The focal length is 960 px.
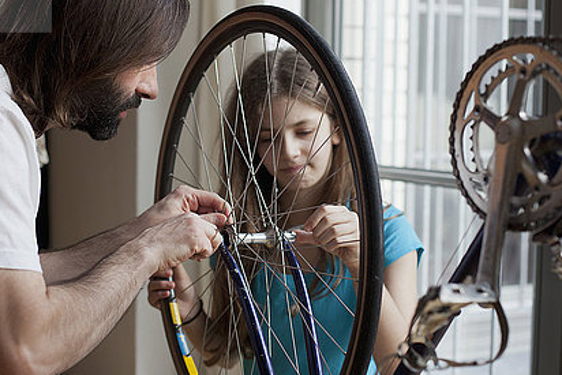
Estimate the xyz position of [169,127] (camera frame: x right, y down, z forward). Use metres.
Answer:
(-0.21, -0.11, 1.80)

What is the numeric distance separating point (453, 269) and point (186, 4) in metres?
0.64

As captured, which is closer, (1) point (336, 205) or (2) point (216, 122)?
(1) point (336, 205)

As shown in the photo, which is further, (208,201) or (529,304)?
(529,304)

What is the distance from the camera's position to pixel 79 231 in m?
2.98

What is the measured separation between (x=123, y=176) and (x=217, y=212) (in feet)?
4.01

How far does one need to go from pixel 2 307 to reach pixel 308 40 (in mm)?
546

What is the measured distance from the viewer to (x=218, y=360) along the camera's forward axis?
184 cm

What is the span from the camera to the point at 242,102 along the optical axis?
1728 millimetres

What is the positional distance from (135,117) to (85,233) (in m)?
0.51

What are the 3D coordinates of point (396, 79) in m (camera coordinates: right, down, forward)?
(0.31, -0.29, 2.55)

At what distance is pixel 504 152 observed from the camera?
917 mm

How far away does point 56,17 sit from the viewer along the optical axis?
1.43m

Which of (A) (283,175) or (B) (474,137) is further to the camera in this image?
(A) (283,175)

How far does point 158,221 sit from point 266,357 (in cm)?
27

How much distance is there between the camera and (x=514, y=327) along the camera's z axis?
229 centimetres

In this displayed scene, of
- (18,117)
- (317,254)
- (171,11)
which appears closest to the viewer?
(18,117)

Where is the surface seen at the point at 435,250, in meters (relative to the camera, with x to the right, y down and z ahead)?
(0.40, 0.16, 2.50)

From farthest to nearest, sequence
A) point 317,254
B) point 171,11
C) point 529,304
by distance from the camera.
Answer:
1. point 529,304
2. point 317,254
3. point 171,11

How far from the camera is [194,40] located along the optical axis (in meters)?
2.61

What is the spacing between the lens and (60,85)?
1438 mm

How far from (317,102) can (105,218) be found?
1357 millimetres

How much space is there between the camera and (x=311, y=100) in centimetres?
163
